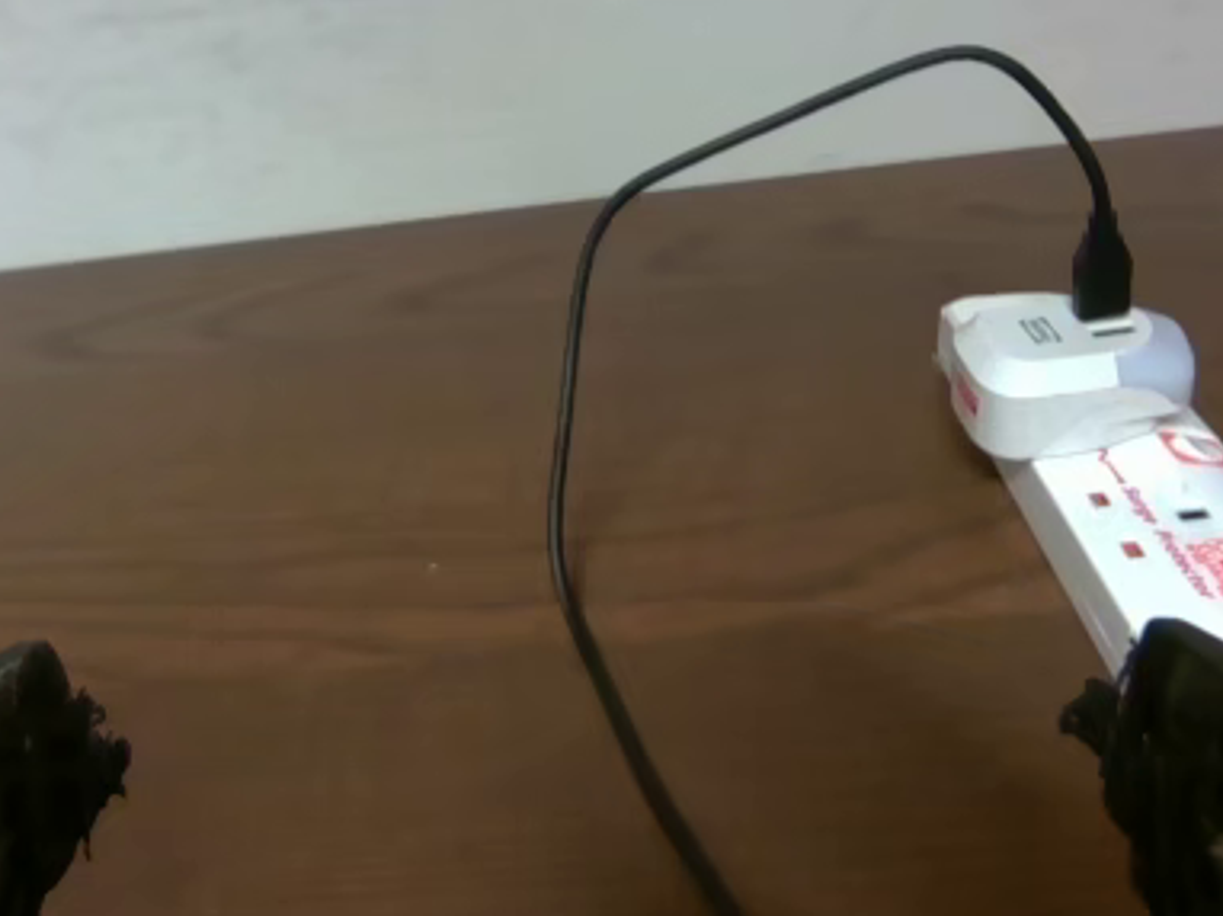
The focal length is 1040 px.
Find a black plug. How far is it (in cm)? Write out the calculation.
Pixel: (1102, 273)
Edges: (1102, 212), (1102, 318)
Size in pixels = 318 - 212 = 106 px
Actual size: about 3.4 cm
Distance from the camera = focal length * actual size / size in pixels = 1040 * 3.4 / 106 = 33.4 cm
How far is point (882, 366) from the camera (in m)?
0.422
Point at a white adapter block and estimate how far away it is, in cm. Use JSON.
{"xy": [1166, 536], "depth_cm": 29.7}
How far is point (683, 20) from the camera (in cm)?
55.9
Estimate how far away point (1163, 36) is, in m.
0.550
